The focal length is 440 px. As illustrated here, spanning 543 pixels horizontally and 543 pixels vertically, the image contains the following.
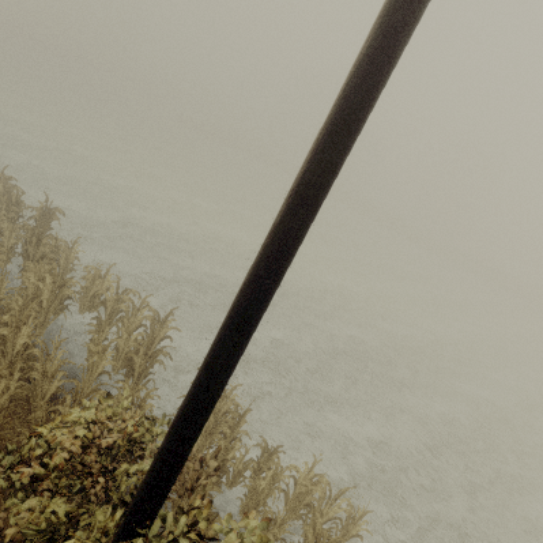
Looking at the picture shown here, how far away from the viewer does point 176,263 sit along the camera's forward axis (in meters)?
19.0

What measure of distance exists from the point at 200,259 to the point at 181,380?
964 centimetres

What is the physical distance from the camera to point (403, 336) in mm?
23575

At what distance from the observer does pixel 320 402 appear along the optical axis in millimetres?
14024

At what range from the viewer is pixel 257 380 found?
13572 millimetres

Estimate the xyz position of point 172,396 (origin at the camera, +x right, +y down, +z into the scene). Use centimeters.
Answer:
(-261, 328, 1111)

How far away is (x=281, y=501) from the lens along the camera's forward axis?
960 cm

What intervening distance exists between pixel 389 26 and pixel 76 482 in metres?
5.96

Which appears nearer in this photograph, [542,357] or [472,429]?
[472,429]

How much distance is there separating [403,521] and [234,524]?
27.2 feet

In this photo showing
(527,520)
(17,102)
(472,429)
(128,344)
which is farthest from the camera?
(17,102)

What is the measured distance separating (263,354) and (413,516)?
6603mm

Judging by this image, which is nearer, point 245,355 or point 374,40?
point 374,40

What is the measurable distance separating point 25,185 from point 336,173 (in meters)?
20.5

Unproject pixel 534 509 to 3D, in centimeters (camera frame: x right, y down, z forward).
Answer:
(837, 764, 1394)

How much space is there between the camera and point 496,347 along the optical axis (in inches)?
1195

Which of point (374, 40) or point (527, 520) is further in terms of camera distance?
point (527, 520)

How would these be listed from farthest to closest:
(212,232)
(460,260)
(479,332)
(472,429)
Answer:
(460,260) > (479,332) > (212,232) > (472,429)
